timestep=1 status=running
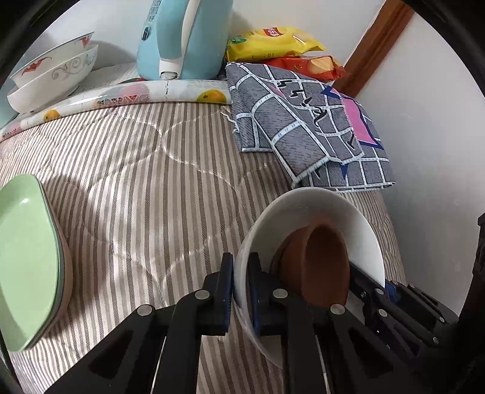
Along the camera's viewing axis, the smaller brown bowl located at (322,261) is 12.0 cm out.
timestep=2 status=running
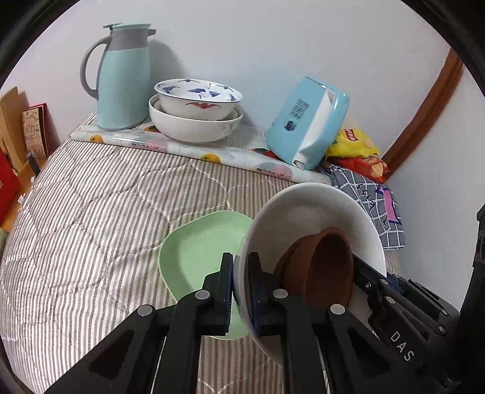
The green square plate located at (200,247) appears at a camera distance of 22.9 cm.
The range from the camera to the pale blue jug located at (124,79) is 23.8 cm.
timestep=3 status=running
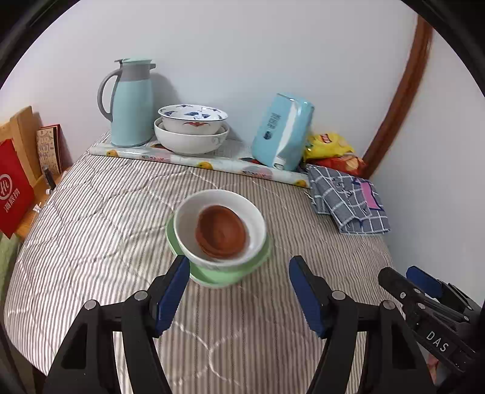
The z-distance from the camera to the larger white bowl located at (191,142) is 37.9 cm.
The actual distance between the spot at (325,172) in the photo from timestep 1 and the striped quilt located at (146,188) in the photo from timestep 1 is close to 20.4 cm.
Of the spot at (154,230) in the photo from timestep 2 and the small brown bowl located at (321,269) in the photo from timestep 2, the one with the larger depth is the spot at (154,230) in the photo from timestep 2.
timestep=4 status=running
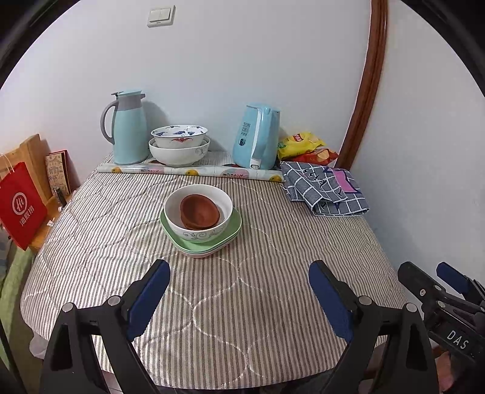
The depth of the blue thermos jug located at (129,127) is 45.5 cm.
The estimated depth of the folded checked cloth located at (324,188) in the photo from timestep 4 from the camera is 51.2 cm.
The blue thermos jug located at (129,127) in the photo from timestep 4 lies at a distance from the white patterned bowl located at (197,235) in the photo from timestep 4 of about 43.0 cm.
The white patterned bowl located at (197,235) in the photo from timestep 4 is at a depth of 28.9 cm.
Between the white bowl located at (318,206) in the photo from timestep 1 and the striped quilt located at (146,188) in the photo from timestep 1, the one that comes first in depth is the white bowl.
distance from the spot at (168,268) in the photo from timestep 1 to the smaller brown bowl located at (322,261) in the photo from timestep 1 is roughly 11.3 cm
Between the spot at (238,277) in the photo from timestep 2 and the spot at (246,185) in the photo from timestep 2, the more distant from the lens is the spot at (246,185) in the photo from timestep 2.
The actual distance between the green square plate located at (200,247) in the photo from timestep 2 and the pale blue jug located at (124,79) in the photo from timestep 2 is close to 34.5 cm.
